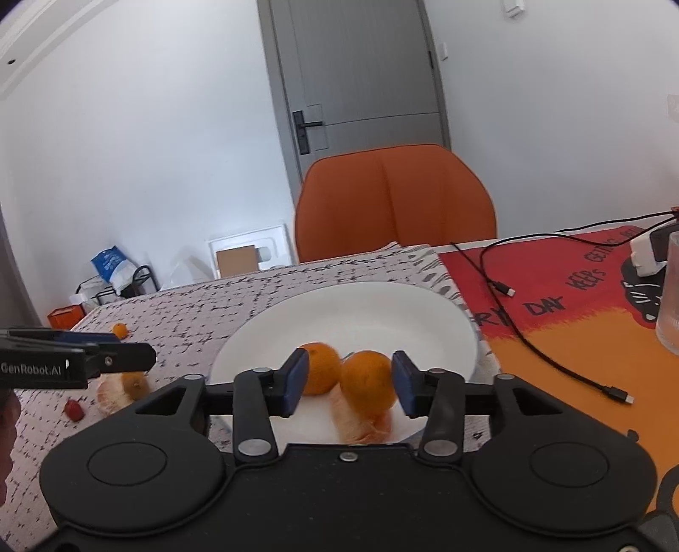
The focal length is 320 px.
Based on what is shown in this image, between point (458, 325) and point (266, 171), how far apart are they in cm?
156.9

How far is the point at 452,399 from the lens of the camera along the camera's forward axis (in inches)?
3.01

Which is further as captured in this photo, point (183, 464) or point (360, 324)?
point (360, 324)

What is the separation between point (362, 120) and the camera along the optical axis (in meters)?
1.489

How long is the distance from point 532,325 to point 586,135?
0.645 m

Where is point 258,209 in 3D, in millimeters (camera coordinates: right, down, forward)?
(-496, -390, 1656)

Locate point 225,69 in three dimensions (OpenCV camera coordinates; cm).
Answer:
(-66.4, -113.2, 132.8)

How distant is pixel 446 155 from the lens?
0.728 m

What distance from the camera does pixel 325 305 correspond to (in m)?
0.314

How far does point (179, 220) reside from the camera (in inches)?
65.13

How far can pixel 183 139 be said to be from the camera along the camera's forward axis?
147.0cm

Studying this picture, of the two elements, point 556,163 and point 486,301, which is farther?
point 556,163

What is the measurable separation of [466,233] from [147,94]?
185.2 cm

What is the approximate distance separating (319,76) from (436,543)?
1.741m

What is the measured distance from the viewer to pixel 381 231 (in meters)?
0.754

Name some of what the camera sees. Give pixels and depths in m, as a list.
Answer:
- white plate (382, 306): 0.299 m

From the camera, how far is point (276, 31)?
1.255 m
